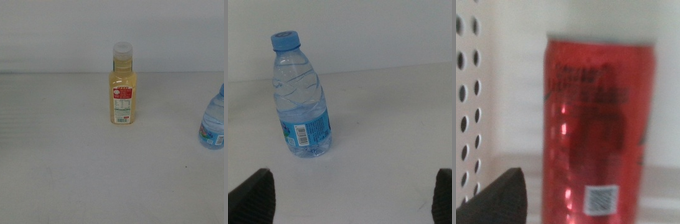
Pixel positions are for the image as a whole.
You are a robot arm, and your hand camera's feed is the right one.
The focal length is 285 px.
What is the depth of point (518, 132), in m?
0.19
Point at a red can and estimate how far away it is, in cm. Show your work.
Pixel: (599, 129)
Edge pixels: (544, 132), (645, 134)
Size in the image = √((645 − 544)² + (134 − 132)²) = 101 px
True size ≈ 6.2 cm
Depth = focal length × true size ÷ size in the image = 285 × 6.2 ÷ 101 = 17.5 cm
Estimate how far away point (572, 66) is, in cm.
15.3
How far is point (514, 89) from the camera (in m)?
0.18
